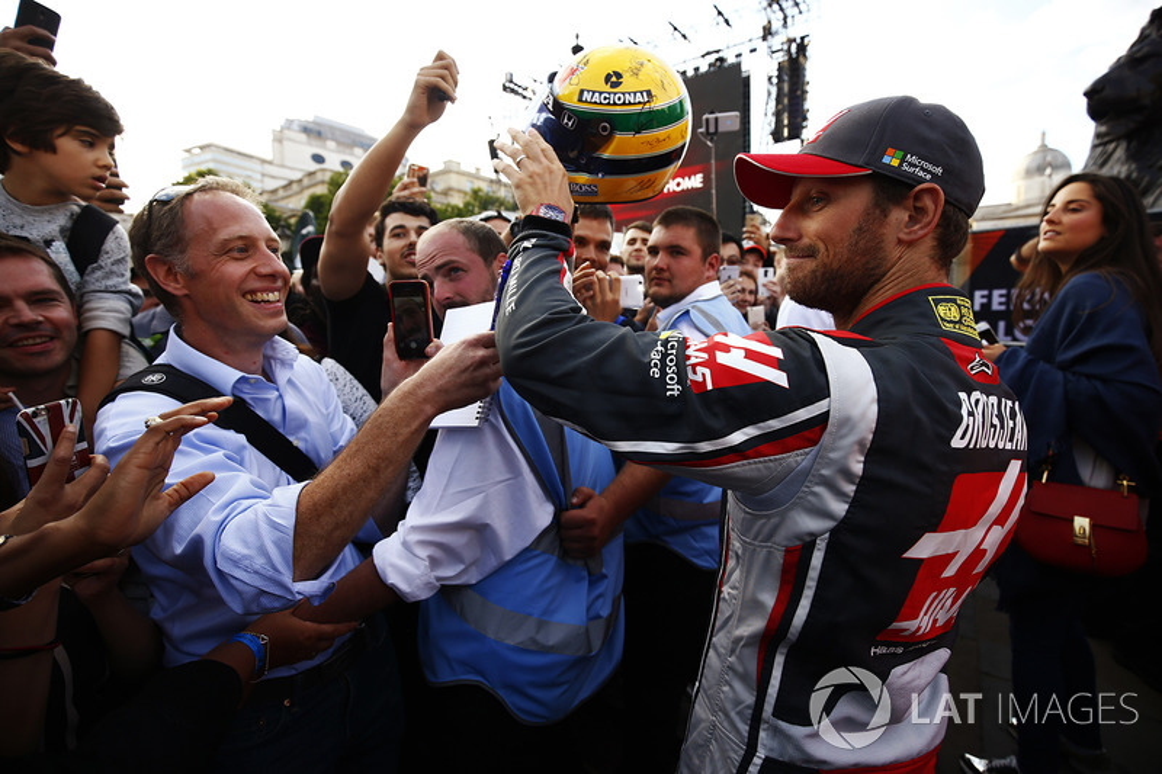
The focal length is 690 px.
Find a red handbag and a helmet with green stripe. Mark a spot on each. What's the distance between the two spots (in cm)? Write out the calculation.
Red handbag: pixel (1082, 527), depth ≈ 143.2 cm
Helmet with green stripe: pixel (616, 124), depth ≈ 101.1 cm
Gap across the image ≈ 120.2 cm
Depth gap = 143.2 − 101.1 = 42.1 cm
Straight-line distance = √(gap across the image² + depth gap²) = √(120.2² + 42.1²) = 127.4 cm
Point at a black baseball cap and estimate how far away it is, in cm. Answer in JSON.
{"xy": [875, 150], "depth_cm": 84.0}
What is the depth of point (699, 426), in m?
0.694
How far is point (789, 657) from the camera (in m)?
0.790
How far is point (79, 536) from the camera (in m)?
0.725
